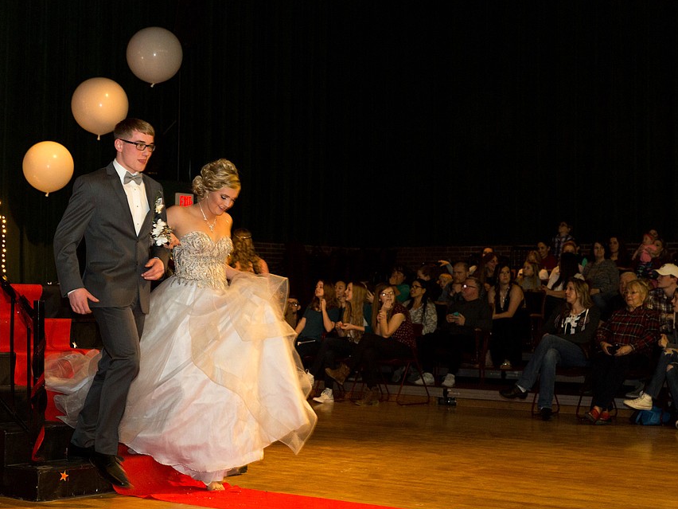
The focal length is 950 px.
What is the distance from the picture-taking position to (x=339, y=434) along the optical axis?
22.5ft

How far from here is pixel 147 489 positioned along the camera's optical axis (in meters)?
4.47

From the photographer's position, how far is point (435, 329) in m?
9.87

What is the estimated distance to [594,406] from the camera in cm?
779

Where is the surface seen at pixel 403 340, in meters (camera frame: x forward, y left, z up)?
(9.15, -0.61, -0.82)

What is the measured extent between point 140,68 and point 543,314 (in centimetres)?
503

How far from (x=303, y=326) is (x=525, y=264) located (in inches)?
108

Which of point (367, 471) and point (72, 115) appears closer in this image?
point (367, 471)

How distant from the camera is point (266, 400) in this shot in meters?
4.62

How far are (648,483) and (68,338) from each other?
3731 millimetres

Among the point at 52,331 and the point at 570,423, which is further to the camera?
the point at 570,423

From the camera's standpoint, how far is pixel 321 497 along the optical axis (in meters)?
4.47

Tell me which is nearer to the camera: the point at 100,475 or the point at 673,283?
the point at 100,475

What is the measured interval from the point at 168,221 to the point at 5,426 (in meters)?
1.27

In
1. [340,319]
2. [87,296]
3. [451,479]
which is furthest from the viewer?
[340,319]

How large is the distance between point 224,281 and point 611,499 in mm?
2154

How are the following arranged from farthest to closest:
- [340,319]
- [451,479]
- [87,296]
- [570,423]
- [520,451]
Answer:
1. [340,319]
2. [570,423]
3. [520,451]
4. [451,479]
5. [87,296]

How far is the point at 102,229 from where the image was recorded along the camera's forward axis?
4.08m

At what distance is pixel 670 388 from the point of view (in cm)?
768

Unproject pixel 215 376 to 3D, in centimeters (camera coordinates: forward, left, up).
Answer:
(439, 57, -57)

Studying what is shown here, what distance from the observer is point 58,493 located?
4.27 m

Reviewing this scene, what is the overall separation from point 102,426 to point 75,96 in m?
6.15

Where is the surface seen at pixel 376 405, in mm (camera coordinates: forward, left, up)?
(8968, -347, -1424)
